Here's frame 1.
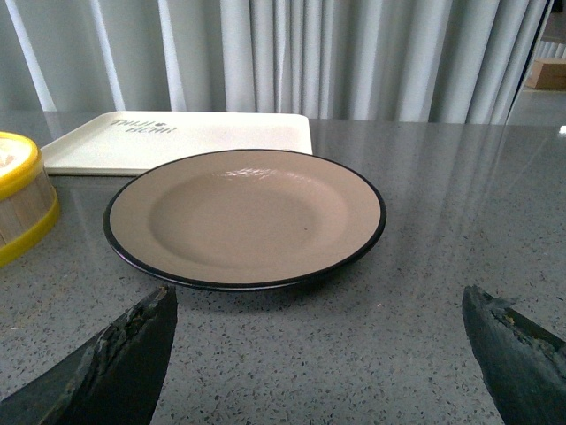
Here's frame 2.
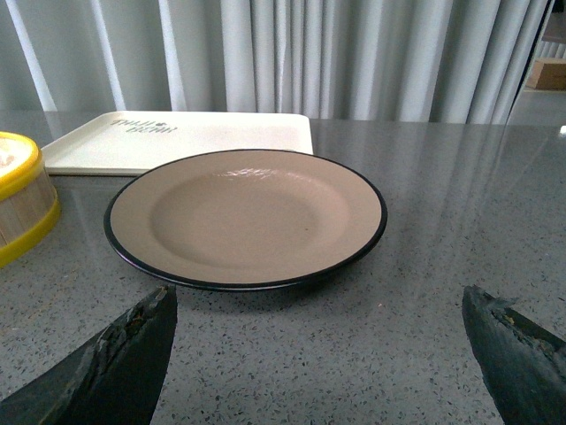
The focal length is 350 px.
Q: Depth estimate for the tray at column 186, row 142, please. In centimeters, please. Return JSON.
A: {"value_cm": 56.3}
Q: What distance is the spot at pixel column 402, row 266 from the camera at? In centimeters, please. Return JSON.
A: {"value_cm": 29.5}
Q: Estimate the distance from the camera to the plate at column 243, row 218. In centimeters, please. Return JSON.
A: {"value_cm": 32.6}
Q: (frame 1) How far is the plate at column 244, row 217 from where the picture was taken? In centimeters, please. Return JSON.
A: {"value_cm": 32.7}
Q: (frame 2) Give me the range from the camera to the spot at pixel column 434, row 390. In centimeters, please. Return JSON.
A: {"value_cm": 19.7}
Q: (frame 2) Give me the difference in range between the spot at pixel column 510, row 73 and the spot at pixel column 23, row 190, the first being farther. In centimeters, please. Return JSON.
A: {"value_cm": 32.2}
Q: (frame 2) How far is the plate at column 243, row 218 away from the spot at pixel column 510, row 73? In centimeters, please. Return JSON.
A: {"value_cm": 59.1}
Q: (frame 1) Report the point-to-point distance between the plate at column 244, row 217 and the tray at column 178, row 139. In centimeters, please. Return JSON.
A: {"value_cm": 30.6}
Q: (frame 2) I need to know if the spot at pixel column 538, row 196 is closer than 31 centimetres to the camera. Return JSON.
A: {"value": false}
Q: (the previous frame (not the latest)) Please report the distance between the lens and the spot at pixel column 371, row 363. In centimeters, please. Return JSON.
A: {"value_cm": 21.3}
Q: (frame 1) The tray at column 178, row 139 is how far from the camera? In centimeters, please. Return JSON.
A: {"value_cm": 57.1}
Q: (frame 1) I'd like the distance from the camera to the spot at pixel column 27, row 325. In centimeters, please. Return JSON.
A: {"value_cm": 23.7}
